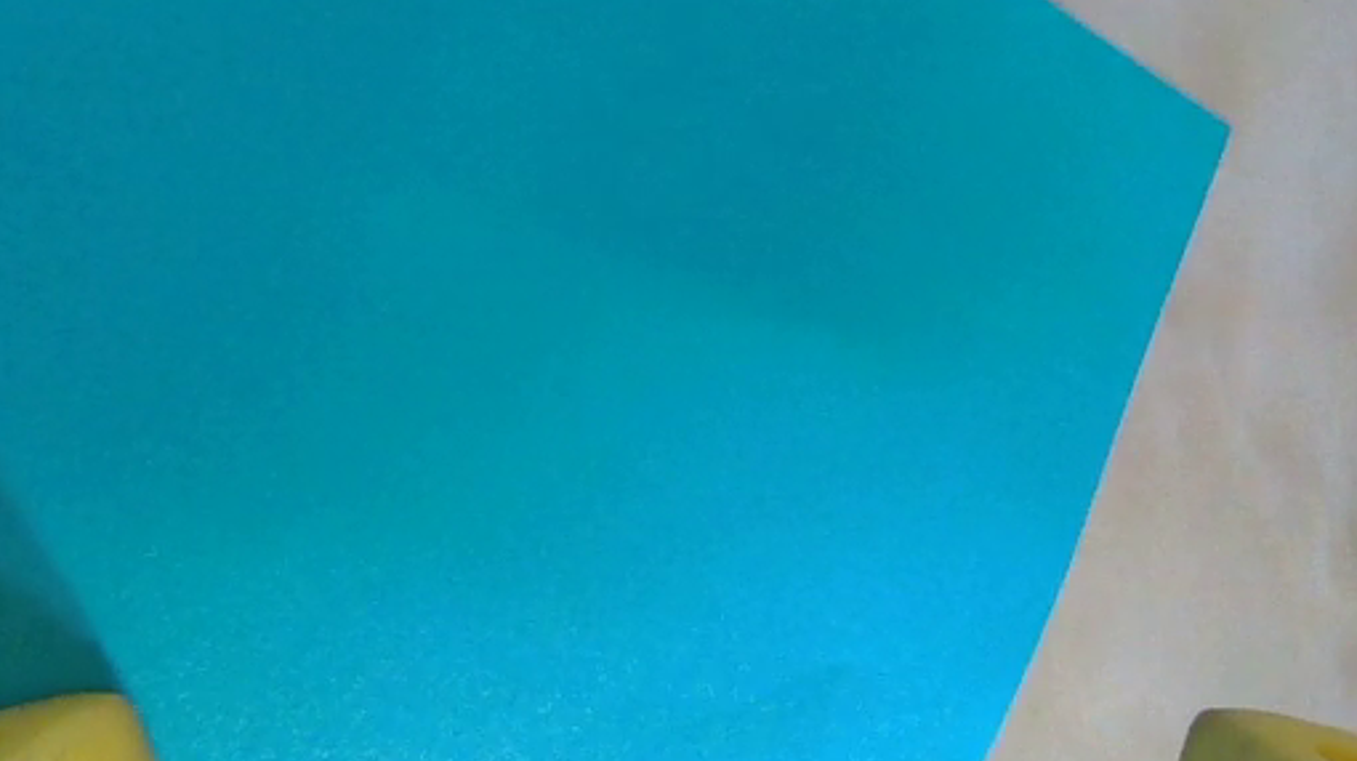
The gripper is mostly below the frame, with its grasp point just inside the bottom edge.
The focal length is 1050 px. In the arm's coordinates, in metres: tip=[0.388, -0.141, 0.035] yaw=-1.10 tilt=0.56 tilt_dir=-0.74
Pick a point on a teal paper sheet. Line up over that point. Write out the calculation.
Teal paper sheet: at (490, 296)
Spot straight below the gripper: (557, 650)
Gap right in the image ≈ -0.006 m
Gap up in the image ≈ 0.039 m
Image right, in the arm's axes = (cos(yaw), sin(yaw)) = (cos(-1.10), sin(-1.10)) = (0.454, -0.891)
Image up, in the arm's axes = (-sin(yaw), cos(yaw)) = (0.891, 0.454)
Move = gap right × image right + gap up × image up = -0.006 × (0.454, -0.891) + 0.039 × (0.891, 0.454) = (0.032, 0.023) m
New position = tip + move = (0.388, -0.141) + (0.032, 0.023) = (0.420, -0.118) m
Length of the move = √(0.032² + 0.023²) = 0.039 m
Lined up before moving (within 0.02 m)? 0.039 ≥ 0.02, so no
